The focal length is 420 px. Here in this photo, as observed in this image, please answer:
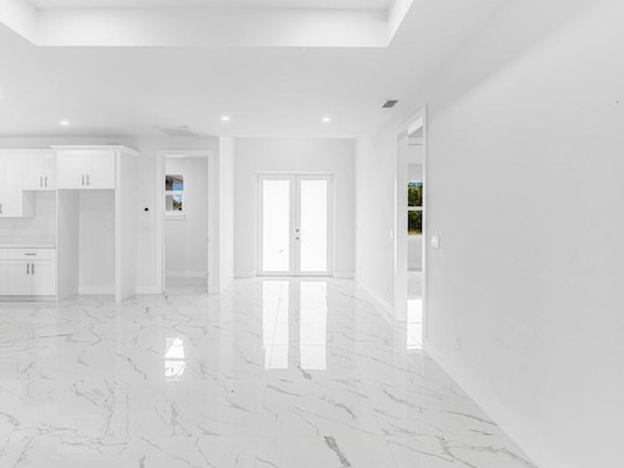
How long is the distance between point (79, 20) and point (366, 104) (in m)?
3.02

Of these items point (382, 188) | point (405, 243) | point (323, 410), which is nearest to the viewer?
point (323, 410)

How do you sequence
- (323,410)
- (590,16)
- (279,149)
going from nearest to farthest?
(590,16)
(323,410)
(279,149)

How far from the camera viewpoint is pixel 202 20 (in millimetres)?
3087

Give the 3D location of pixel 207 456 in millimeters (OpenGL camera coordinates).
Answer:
(-559, -1187, -2253)

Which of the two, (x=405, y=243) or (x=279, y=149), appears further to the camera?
(x=279, y=149)

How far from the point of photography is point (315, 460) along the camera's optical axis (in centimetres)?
226

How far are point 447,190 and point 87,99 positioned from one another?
12.8ft

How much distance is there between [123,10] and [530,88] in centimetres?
282

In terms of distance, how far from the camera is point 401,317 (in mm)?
5205

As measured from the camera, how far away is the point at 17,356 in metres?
3.73

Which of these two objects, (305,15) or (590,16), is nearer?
(590,16)

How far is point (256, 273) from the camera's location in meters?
8.86

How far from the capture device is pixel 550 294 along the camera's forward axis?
2.14 metres

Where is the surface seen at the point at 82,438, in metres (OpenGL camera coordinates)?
(-1.32, -1.17, -2.38)

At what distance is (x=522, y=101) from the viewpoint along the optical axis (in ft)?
7.84

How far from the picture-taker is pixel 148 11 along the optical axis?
3063 millimetres

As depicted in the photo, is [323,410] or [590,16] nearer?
[590,16]

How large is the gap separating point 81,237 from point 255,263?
341cm

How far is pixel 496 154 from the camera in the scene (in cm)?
271

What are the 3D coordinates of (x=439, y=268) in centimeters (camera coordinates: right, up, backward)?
(111, -30, -378)

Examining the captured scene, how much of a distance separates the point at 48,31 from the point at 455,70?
3.15 metres

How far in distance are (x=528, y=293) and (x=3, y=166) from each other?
279 inches
